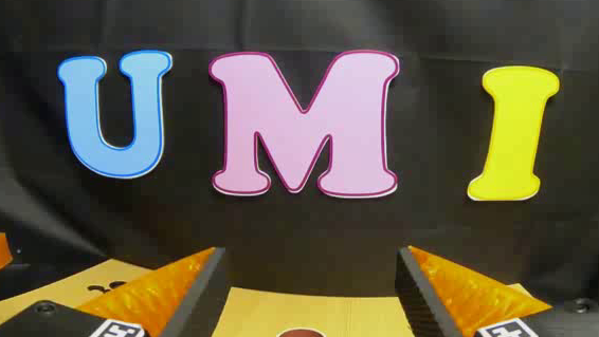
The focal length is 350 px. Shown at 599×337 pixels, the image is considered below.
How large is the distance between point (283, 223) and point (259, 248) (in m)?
0.101

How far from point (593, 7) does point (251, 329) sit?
1056mm

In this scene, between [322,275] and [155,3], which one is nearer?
[155,3]

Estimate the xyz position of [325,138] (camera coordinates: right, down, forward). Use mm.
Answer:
(46, -59, 601)

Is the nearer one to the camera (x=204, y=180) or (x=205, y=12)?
(x=205, y=12)

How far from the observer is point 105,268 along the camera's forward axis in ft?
2.665

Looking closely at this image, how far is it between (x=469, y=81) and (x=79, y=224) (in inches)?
40.19

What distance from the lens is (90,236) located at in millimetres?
824

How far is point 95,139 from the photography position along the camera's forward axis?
2.167 feet

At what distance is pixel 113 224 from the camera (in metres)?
0.781

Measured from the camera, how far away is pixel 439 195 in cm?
61.1

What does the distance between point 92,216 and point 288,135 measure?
598 mm

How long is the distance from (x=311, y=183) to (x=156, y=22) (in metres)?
0.469

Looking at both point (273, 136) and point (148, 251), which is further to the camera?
point (148, 251)

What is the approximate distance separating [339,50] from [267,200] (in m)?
0.347

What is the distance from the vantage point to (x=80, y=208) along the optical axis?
30.29 inches

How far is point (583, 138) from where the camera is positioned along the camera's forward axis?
1.741 feet

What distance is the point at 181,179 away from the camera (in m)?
0.674

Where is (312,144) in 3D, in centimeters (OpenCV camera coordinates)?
(2.4, -4.9, 60.4)

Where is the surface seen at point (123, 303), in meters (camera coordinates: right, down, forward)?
(-0.061, 0.057, 0.100)

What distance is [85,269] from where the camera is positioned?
84.5 cm
